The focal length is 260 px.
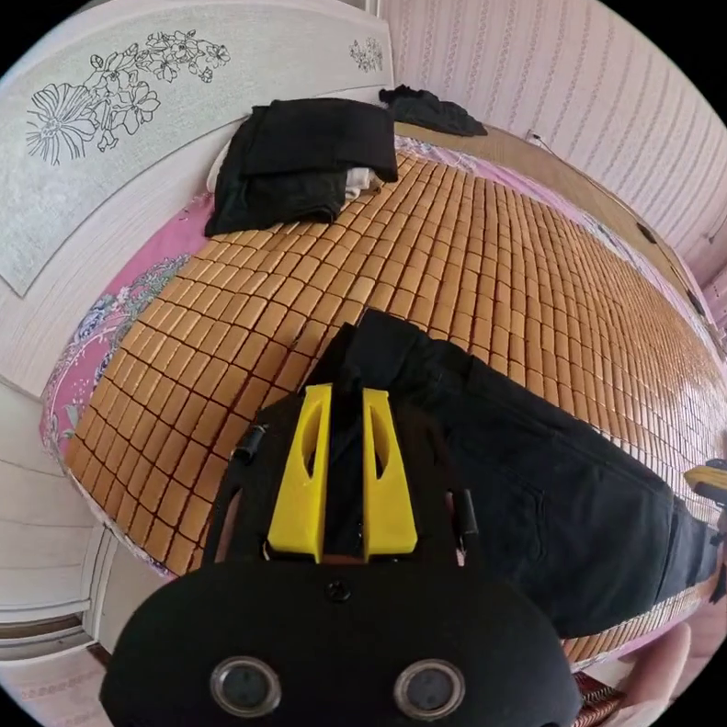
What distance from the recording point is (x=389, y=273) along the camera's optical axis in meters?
0.304

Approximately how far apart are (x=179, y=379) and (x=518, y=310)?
404mm

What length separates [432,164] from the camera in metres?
0.513

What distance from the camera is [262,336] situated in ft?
0.810

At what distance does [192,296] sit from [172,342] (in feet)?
0.216

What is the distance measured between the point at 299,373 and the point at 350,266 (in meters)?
0.152

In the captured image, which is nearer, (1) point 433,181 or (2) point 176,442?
(2) point 176,442

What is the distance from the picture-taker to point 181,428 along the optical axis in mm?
197

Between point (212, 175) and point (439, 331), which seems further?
point (212, 175)

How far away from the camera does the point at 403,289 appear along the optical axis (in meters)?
0.295

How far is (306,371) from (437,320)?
0.150m

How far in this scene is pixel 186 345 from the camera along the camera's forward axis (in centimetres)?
23.9

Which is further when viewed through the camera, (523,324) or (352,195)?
(352,195)

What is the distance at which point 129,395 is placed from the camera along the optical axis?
0.677 feet

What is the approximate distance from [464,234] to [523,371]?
9.27 inches

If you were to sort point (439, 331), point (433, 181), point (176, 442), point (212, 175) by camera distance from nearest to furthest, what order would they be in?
1. point (176, 442)
2. point (439, 331)
3. point (212, 175)
4. point (433, 181)

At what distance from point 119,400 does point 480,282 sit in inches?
18.05

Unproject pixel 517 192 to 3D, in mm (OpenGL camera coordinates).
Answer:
(386, 430, -504)

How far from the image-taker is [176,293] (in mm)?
270

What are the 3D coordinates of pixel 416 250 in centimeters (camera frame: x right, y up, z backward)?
(7.3, 15.3, -33.0)

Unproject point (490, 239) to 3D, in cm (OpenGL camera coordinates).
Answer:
(20.5, 20.2, -36.7)

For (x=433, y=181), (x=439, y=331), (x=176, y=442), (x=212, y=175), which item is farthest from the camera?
(x=433, y=181)

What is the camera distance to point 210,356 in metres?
0.234
